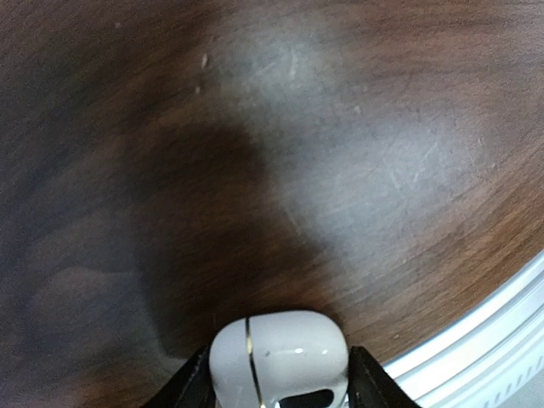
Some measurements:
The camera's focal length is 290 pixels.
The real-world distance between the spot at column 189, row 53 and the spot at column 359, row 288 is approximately 9 centimeters.
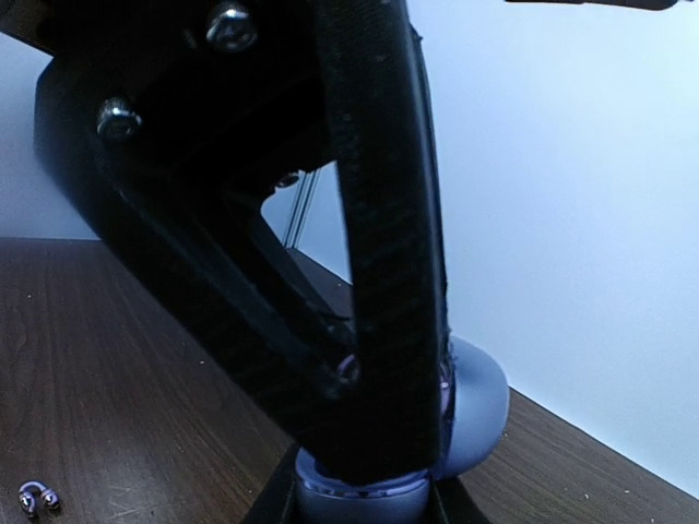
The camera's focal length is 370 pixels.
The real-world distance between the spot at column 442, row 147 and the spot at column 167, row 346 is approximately 58 centimeters.
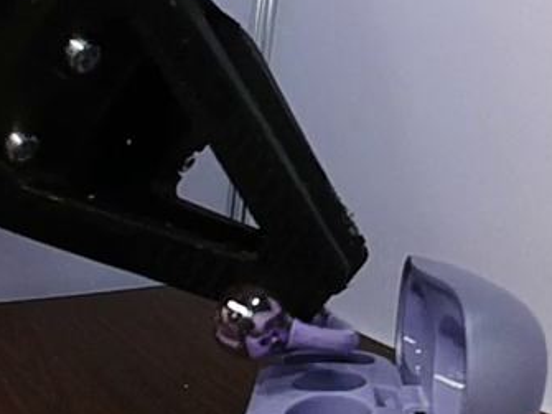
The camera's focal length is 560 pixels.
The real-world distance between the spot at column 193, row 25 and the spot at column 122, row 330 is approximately 64 centimeters.
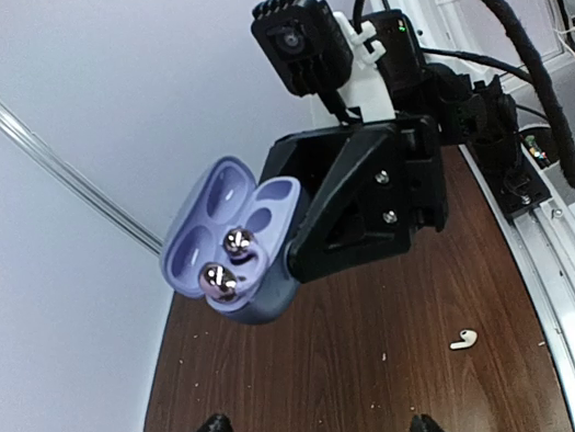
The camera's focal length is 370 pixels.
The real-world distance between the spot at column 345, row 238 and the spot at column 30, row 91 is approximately 81 centimeters.
